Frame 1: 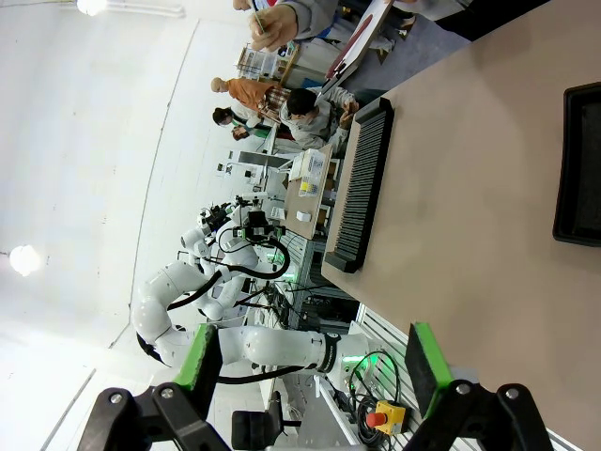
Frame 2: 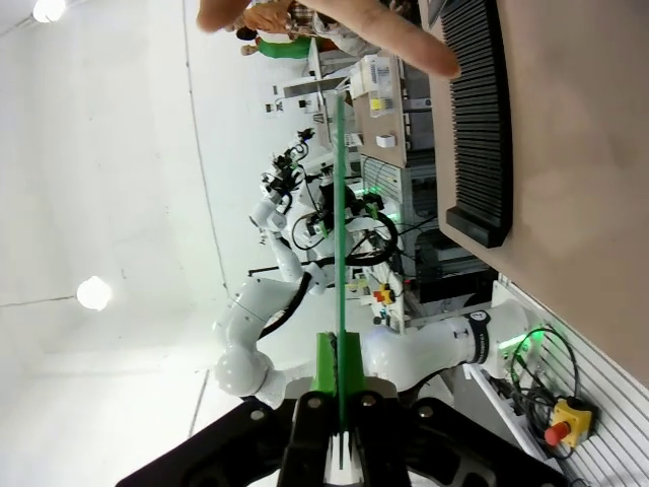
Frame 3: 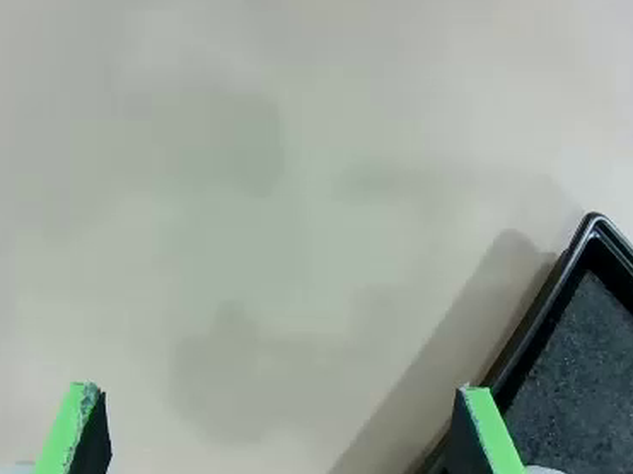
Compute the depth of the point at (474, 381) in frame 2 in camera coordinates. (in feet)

3.2 ft

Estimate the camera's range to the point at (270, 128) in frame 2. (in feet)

15.2 ft

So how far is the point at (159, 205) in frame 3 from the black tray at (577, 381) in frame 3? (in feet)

0.7 ft

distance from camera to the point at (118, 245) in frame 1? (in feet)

15.5 ft

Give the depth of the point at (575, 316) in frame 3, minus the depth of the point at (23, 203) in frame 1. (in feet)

-12.6 ft

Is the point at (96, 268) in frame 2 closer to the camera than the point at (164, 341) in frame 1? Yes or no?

No

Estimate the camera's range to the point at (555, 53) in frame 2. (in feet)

1.2 ft

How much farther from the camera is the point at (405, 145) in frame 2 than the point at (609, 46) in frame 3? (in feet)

4.3 ft

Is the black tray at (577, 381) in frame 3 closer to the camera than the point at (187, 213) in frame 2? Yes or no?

Yes

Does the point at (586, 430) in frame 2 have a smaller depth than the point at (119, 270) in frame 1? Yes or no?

Yes

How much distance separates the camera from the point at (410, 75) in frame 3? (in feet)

0.9 ft

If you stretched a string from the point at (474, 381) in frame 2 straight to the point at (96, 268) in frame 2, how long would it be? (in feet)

17.9 ft

